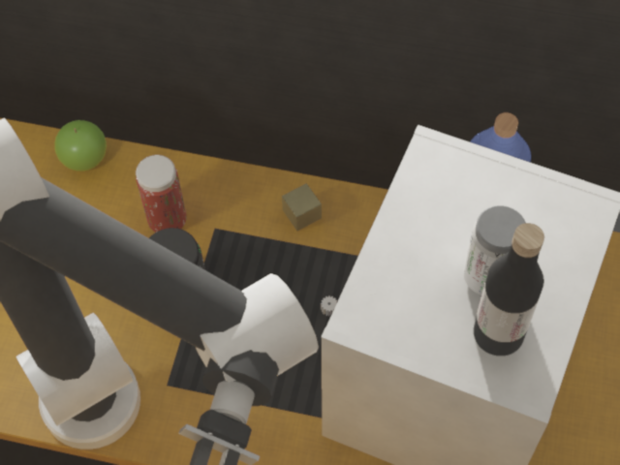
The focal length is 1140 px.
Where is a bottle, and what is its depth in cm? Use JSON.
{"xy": [511, 294], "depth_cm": 118.9}
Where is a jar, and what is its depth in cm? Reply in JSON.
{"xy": [161, 193], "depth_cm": 168.5}
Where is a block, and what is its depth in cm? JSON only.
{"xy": [301, 206], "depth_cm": 176.5}
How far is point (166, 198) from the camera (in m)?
1.697
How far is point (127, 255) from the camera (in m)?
1.266
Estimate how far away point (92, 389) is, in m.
1.509
